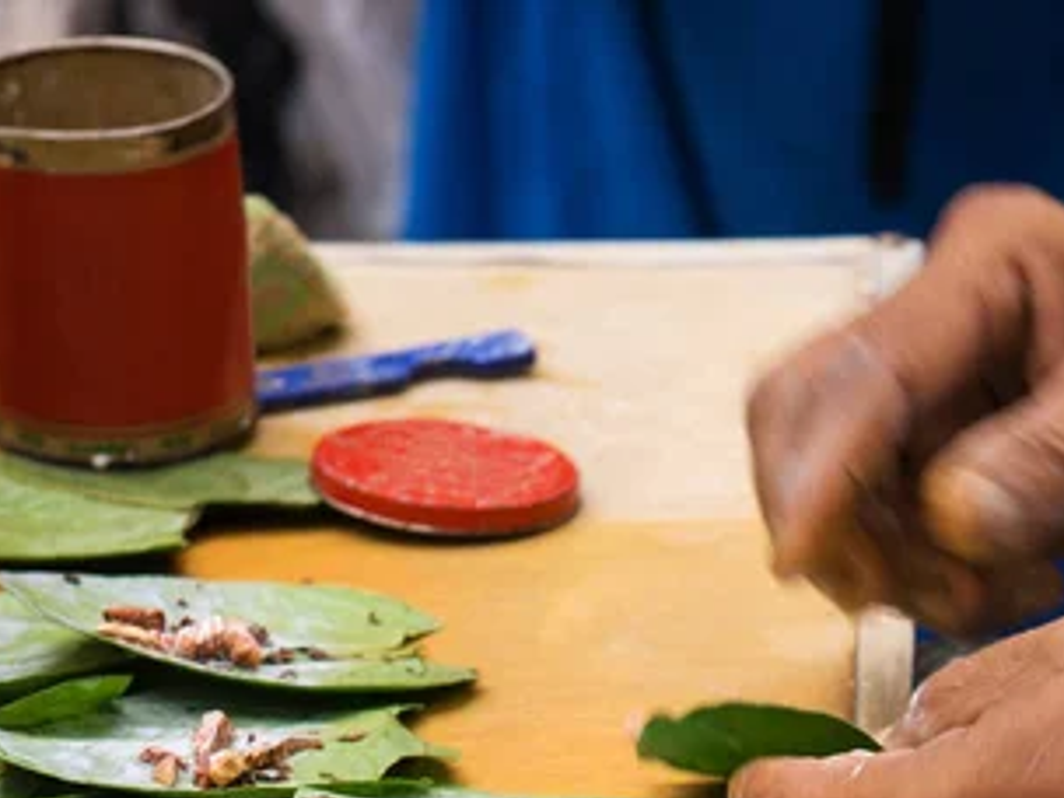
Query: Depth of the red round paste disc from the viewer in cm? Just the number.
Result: 116.0
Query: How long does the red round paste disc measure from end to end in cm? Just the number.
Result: 7.7
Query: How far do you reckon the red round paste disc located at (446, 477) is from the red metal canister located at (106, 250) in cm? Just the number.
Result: 11.6
